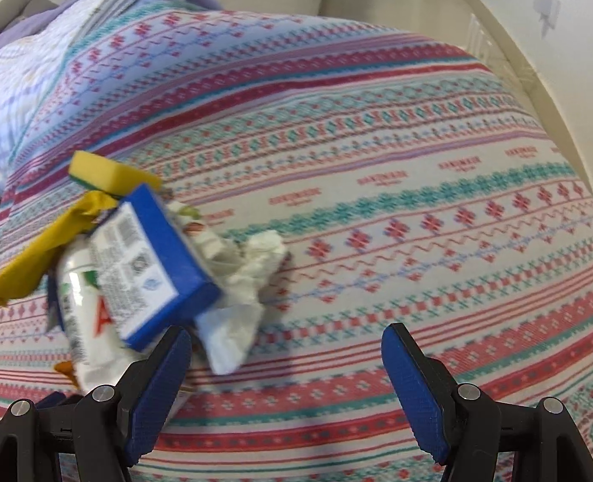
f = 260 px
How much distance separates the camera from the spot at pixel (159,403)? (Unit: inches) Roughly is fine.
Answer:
approx. 3 in
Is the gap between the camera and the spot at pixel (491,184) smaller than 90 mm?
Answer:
no
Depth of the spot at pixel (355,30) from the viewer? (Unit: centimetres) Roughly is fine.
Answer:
approx. 23 cm
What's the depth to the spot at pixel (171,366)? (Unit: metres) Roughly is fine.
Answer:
approx. 0.09 m
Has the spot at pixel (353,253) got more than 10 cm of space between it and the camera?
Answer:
yes
